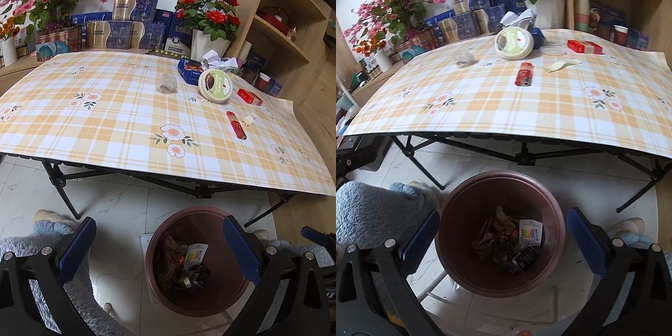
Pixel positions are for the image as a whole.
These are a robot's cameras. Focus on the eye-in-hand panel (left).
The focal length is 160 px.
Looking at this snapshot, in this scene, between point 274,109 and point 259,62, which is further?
point 259,62

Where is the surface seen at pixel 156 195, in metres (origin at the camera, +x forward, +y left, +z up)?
(0.731, 0.050, -0.129)

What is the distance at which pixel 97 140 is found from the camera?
203 millimetres

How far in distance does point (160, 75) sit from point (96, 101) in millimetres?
220

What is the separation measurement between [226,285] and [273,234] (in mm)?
656

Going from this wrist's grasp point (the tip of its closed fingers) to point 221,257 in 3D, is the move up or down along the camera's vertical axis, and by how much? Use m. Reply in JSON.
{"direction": "down", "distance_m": 0.233}

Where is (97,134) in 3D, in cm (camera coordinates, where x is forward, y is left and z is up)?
(20.9, 10.0, 4.8)

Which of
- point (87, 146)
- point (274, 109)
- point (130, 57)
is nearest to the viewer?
point (87, 146)

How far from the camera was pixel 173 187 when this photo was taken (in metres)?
0.373

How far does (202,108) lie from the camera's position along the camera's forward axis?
1.067ft

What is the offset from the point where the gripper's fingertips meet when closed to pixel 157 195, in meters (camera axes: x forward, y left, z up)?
(0.604, 0.040, -0.089)

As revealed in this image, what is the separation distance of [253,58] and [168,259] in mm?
1131

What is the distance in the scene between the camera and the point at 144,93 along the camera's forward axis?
0.307m

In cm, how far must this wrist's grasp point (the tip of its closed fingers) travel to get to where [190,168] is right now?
10.1

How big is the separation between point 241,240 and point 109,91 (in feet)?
1.083

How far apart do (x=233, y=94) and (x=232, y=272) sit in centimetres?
52.7

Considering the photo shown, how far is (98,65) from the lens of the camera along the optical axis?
37.1cm

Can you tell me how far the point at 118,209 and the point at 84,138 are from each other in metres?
0.505

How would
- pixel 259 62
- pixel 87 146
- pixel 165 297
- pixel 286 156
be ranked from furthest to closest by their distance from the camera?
pixel 259 62, pixel 286 156, pixel 165 297, pixel 87 146

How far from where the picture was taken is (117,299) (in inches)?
16.66

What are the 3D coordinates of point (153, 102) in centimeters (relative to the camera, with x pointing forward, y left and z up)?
(29.2, 2.7, 12.9)

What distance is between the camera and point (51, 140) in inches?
7.20

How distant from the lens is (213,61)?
0.334 metres

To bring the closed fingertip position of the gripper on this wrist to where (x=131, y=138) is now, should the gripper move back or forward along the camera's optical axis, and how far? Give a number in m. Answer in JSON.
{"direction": "forward", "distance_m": 0.090}

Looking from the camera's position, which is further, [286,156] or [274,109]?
[274,109]

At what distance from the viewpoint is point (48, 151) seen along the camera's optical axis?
0.171 meters

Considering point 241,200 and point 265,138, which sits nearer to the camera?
point 265,138
